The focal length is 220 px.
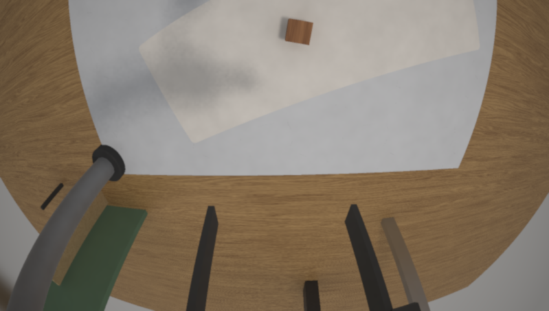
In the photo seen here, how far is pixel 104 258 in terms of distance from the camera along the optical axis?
1056mm

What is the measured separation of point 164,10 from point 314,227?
1531mm

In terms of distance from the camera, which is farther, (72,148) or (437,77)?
(72,148)

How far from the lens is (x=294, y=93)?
0.331 metres

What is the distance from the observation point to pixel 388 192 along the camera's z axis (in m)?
1.335

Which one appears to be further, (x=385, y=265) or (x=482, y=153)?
(x=385, y=265)

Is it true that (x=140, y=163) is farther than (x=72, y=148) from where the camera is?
No

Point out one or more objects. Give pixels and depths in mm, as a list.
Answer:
- block [298,31]: 252 mm

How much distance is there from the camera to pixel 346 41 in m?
0.283

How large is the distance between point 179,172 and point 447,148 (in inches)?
22.64

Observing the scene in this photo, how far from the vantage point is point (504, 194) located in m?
1.418

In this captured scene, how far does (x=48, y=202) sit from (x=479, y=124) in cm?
345.7

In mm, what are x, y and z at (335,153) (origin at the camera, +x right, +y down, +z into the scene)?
(111, -3, 391)

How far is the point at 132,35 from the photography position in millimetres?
271

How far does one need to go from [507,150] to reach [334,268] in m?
1.961

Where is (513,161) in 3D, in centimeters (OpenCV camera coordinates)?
(222.1, 5.1, 118.0)

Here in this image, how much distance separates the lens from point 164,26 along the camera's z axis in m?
0.269

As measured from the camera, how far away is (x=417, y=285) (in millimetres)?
979
